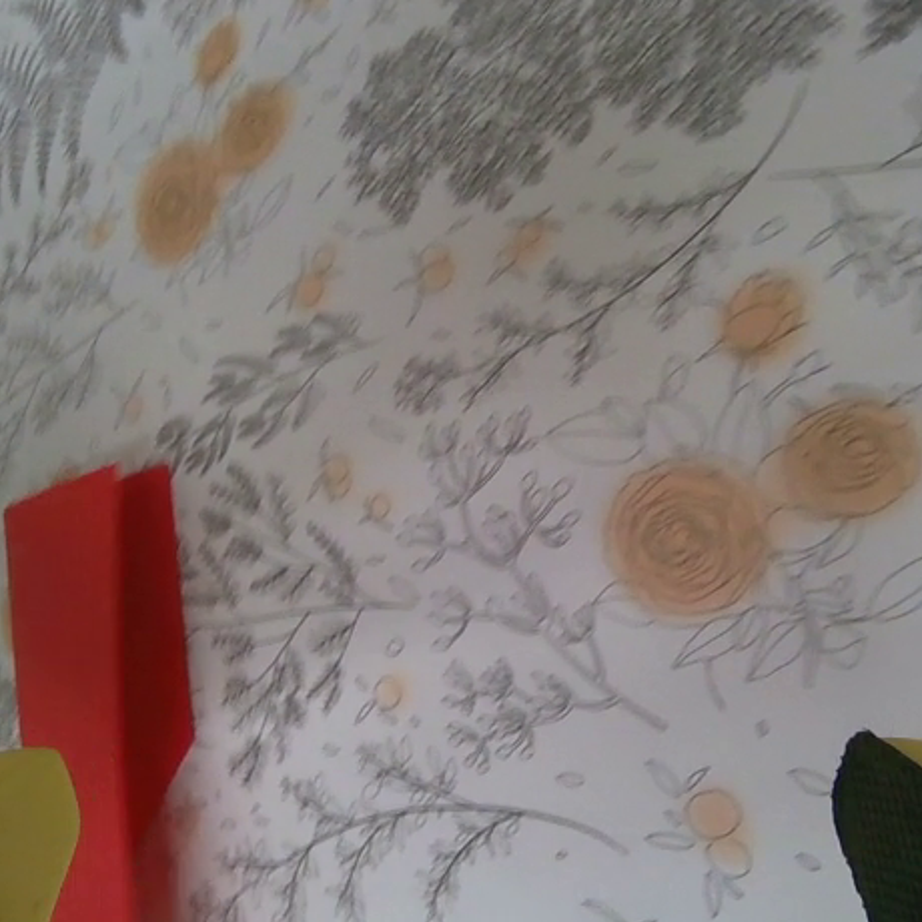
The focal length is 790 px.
Along the tool axis, the paper at (105, 680) sits beyond the tool tip by 143 millimeters.
The left/right gap between the gripper fingers and the paper at (105, 680) measures 118 millimeters to the left.
